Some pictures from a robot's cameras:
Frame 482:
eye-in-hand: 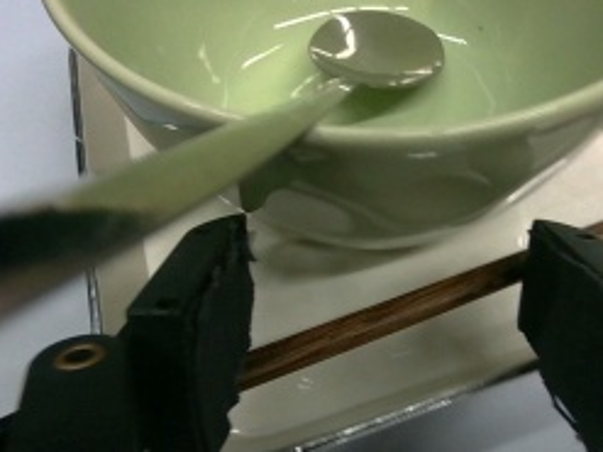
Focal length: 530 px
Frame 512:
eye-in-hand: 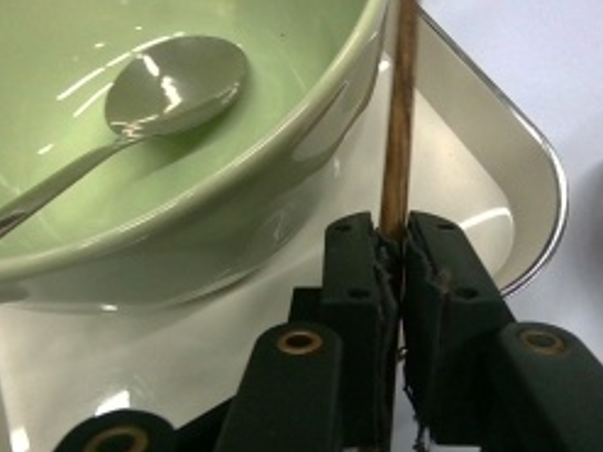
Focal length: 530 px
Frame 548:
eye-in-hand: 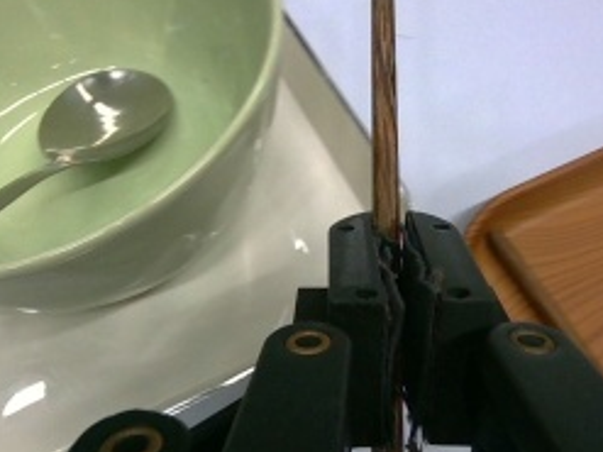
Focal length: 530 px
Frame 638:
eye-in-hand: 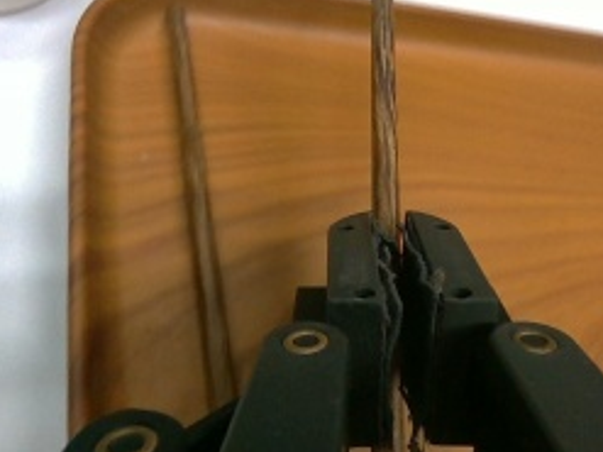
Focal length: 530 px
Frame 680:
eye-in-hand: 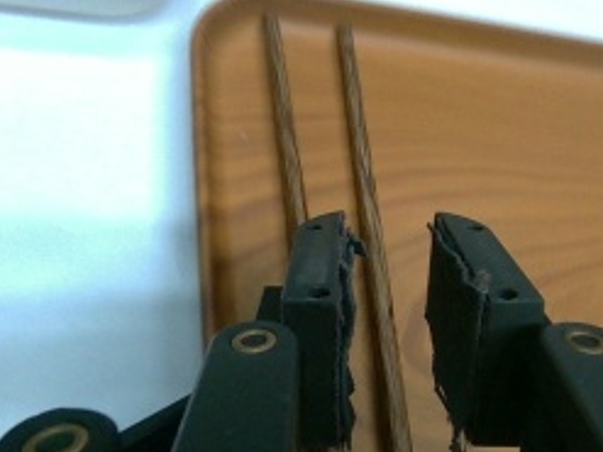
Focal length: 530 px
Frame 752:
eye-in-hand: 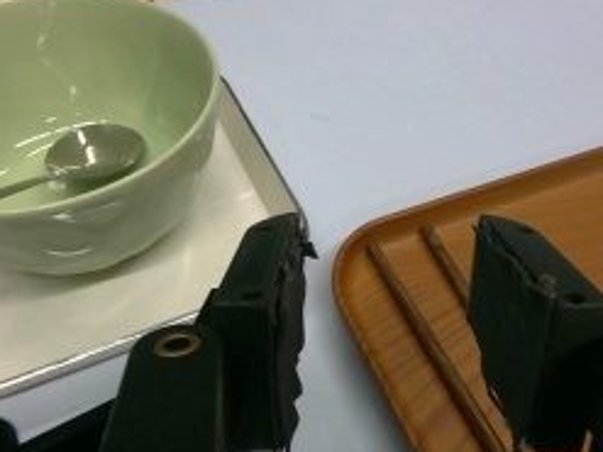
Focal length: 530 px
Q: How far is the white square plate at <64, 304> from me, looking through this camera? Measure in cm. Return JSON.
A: {"answer_cm": 20.6}
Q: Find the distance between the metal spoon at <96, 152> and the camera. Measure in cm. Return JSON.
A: {"answer_cm": 23.9}
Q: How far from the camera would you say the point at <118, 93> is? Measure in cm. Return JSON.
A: {"answer_cm": 24.6}
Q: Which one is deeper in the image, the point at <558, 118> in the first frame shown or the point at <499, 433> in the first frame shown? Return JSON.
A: {"answer": "point at <499, 433> in the first frame shown"}
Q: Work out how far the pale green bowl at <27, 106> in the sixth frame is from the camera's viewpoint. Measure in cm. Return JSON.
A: {"answer_cm": 23.6}
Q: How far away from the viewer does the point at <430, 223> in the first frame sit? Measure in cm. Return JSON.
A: {"answer_cm": 9.4}
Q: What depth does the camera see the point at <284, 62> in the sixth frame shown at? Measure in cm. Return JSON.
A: {"answer_cm": 31.0}
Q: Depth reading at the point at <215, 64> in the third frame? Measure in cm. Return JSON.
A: {"answer_cm": 16.6}
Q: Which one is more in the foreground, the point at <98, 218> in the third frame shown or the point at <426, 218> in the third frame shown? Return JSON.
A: {"answer": "point at <426, 218> in the third frame shown"}
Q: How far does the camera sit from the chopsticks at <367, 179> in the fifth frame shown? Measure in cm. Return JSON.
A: {"answer_cm": 16.0}
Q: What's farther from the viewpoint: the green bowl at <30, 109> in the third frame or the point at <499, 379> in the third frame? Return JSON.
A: {"answer": "green bowl at <30, 109> in the third frame"}
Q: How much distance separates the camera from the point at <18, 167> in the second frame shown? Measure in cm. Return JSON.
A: {"answer_cm": 14.4}
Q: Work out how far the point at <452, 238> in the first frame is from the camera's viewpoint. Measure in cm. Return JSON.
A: {"answer_cm": 13.1}
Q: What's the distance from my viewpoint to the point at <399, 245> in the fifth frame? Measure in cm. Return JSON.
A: {"answer_cm": 15.1}
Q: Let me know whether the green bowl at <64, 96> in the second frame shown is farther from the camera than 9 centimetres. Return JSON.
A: {"answer": true}
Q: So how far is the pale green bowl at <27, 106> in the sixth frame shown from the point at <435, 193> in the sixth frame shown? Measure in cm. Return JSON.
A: {"answer_cm": 18.5}
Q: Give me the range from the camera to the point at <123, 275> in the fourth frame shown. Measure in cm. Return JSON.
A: {"answer_cm": 11.4}
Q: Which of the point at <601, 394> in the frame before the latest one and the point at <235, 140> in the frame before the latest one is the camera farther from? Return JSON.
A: {"answer": "point at <235, 140> in the frame before the latest one"}
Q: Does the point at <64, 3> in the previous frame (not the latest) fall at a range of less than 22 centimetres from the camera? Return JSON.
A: {"answer": true}
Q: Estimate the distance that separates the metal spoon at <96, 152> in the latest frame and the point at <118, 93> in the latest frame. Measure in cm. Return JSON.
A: {"answer_cm": 2.9}
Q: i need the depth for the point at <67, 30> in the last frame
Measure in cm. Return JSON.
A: {"answer_cm": 23.0}
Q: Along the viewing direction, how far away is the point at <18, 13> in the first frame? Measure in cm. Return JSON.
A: {"answer_cm": 19.9}
